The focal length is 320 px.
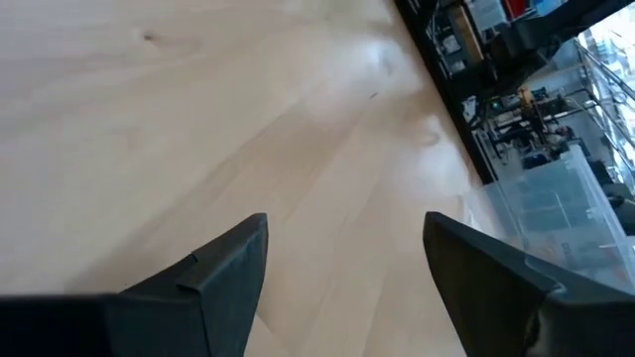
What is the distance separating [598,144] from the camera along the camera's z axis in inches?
158.96

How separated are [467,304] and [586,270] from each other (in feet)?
1.16

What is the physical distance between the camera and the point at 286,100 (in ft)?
0.72

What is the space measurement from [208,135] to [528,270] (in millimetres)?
139

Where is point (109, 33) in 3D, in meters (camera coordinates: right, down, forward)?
(-0.087, -0.061, 0.135)

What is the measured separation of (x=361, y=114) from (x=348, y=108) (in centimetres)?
2.2

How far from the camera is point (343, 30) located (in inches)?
13.27

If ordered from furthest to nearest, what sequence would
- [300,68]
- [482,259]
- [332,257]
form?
[300,68]
[332,257]
[482,259]

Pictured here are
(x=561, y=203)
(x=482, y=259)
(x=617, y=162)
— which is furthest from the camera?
(x=617, y=162)

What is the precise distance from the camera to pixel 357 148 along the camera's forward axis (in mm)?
276

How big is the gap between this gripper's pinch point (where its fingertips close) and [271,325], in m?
0.07

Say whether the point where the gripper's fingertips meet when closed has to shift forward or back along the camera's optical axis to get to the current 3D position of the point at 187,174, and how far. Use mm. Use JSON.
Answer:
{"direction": "forward", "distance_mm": 33}

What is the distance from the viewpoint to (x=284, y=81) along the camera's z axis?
0.22 meters

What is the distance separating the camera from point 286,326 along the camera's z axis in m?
0.16

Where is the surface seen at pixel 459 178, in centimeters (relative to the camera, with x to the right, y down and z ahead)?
(23.1, 0.3, 51.2)

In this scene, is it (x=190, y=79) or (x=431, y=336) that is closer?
(x=190, y=79)

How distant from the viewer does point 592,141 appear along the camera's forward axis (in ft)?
13.34

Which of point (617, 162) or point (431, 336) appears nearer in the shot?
point (431, 336)

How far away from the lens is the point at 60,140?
0.358 ft

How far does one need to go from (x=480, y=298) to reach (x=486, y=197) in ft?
1.46

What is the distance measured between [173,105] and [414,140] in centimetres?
31.3

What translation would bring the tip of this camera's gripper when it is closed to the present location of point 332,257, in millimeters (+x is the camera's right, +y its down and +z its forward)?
(1, 33, 94)

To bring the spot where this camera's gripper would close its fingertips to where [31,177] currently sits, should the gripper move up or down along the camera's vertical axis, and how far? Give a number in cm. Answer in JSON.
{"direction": "up", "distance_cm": 1.8}

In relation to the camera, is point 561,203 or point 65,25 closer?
point 65,25

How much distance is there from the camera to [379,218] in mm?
266

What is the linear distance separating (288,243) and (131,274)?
0.266 feet

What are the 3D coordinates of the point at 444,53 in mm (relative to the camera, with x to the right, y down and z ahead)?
(228, -215, 562)
